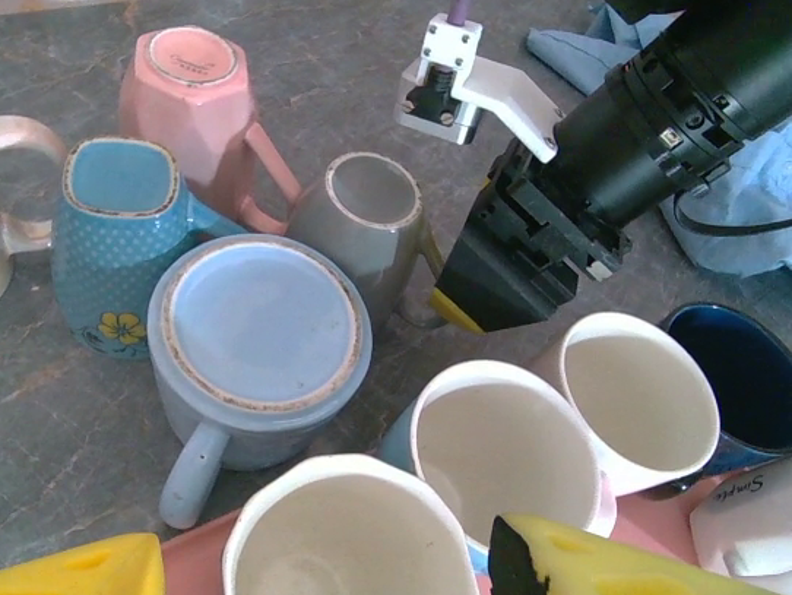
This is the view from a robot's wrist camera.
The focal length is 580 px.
**Question:** Scanning the photo from top to bottom, do you reach the dark blue mug near (x=744, y=363) before the pink mug near (x=186, y=95)?
**Answer:** No.

**Question:** From the wrist camera's view, on which side of the gripper, right or left, could another object sit without sharing the dark blue mug near (x=744, y=363)'s side?
**Answer:** Left.

**Question:** If your eyes travel up the frame, which of the pink mug near (x=186, y=95) or the dark blue mug near (x=744, y=363) is the final one they meet?
**Answer:** The pink mug.

**Question:** A guess about which side of the pink mug near (x=186, y=95) the dark blue mug near (x=744, y=363) is on turned out correct. Which side was guessed, left or right?
**Answer:** Right.

